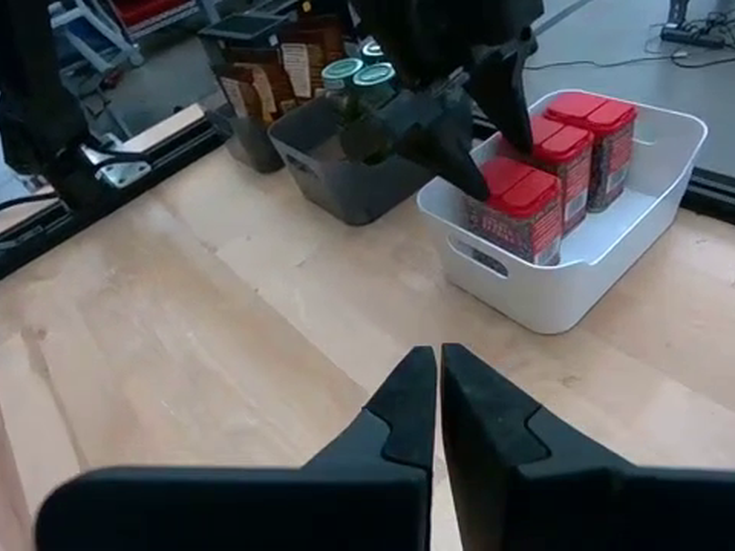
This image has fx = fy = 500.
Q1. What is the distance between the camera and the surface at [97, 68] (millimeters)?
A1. Approximately 2719 millimeters.

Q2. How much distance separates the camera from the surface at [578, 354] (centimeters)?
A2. 34.5 centimeters.

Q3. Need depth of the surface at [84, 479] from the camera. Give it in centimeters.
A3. Close to 3.6 centimeters.

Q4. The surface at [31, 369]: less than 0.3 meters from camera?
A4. No.

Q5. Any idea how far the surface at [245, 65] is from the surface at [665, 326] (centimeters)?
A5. approx 51.8 centimeters

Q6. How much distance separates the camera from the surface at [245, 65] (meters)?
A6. That's 0.589 meters.

